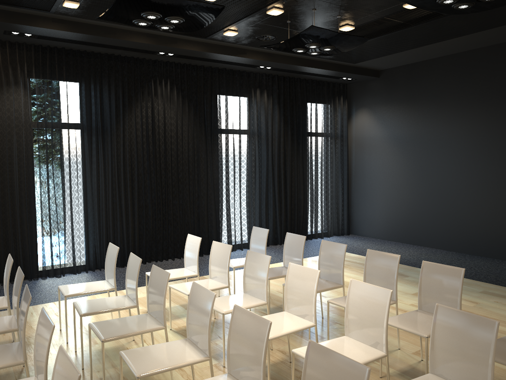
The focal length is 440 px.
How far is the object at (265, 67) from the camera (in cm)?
835.3
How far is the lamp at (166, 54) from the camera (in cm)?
722.4
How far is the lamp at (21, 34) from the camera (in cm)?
603.3
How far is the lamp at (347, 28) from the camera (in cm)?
635.4
